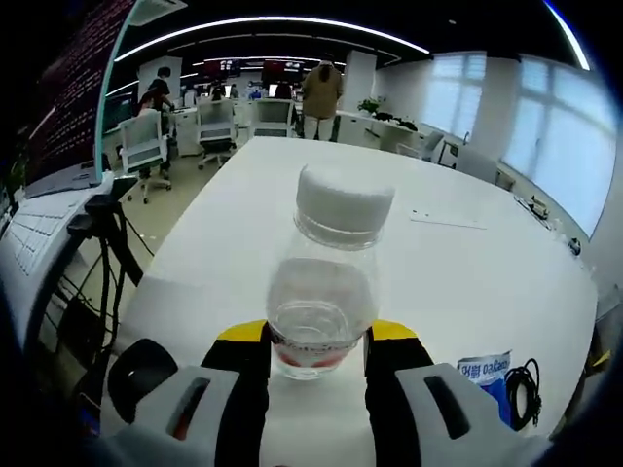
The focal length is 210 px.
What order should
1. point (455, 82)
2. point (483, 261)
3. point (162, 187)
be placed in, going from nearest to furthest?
1. point (483, 261)
2. point (162, 187)
3. point (455, 82)

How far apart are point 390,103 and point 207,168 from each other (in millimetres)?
4717

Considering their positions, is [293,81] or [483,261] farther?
[293,81]

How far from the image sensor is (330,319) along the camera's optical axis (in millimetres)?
81

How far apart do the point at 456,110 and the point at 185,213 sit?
393.4 cm

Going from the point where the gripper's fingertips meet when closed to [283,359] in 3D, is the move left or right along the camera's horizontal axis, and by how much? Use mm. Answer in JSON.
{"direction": "left", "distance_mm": 18}

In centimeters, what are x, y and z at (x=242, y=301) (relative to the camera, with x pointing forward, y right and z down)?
(20.9, -8.3, 7.6)

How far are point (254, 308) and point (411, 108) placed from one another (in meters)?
4.97

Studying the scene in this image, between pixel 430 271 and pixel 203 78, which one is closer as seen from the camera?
pixel 430 271

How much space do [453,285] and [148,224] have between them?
2006mm

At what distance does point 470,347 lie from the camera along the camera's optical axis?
176 millimetres

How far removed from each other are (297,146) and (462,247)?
2.136ft

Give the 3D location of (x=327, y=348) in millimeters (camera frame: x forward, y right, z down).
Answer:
(88, 5, 56)

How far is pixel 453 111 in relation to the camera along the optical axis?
2525 mm

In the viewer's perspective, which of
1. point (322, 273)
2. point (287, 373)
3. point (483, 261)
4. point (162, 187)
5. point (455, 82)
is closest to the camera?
point (322, 273)

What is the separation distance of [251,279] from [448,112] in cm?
403.6

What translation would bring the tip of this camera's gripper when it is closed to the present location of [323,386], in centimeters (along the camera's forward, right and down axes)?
(2.2, 0.8, 8.8)

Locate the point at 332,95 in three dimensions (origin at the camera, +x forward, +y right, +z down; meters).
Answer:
(2.103, 0.176, -1.659)

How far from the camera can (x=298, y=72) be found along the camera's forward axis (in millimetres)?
2409

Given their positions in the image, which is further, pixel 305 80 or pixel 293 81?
pixel 293 81

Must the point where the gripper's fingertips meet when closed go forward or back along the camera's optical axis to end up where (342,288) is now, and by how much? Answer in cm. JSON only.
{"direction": "back", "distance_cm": 4.9}

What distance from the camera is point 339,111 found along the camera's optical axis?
8.723 ft

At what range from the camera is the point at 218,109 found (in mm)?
1918

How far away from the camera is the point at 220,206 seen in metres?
0.35

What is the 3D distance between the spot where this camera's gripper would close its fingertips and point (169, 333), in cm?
16.5

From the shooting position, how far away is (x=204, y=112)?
1.88 metres

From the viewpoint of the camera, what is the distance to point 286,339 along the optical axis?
0.287ft
